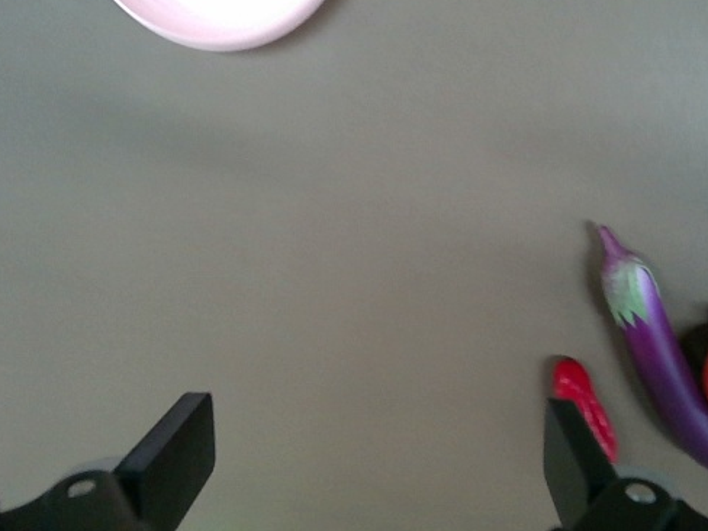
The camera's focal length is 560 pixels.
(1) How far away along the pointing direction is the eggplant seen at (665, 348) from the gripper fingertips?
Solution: Still 25.9 cm.
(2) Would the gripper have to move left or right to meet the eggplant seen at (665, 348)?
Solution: Easy: right.
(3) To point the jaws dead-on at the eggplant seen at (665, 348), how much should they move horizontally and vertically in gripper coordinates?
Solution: Shift 20.1 cm right and 6.2 cm down.
